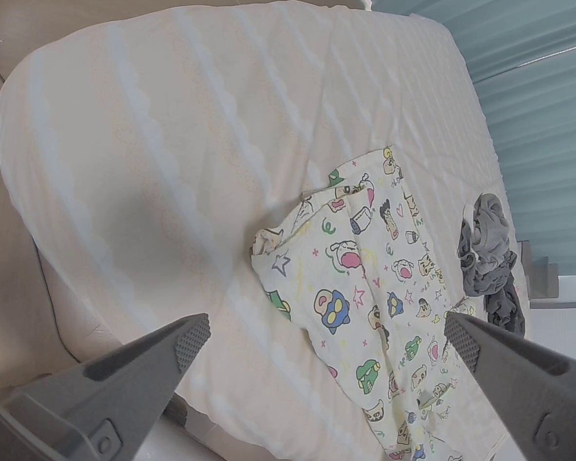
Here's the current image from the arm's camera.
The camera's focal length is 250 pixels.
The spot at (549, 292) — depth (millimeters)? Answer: 1281 millimeters
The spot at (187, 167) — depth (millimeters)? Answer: 204 millimeters
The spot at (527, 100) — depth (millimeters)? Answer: 885 millimeters
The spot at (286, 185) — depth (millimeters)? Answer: 259 millimeters
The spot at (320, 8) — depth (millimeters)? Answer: 322 millimeters
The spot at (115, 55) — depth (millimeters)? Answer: 166 millimeters
